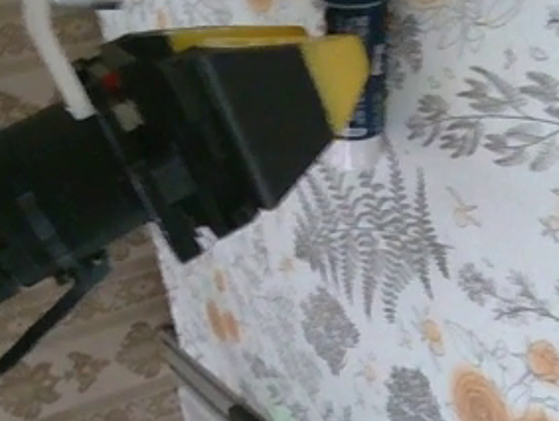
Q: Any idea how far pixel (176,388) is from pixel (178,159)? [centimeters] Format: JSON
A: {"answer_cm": 67.0}
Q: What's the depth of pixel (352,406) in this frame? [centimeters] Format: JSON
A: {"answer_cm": 45.8}
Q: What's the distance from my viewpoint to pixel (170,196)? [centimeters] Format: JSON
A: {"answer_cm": 26.3}
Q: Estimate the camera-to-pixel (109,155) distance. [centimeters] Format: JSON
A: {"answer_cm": 27.3}
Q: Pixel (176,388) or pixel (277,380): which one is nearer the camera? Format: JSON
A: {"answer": "pixel (277,380)"}
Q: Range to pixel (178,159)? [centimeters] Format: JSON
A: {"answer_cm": 26.2}
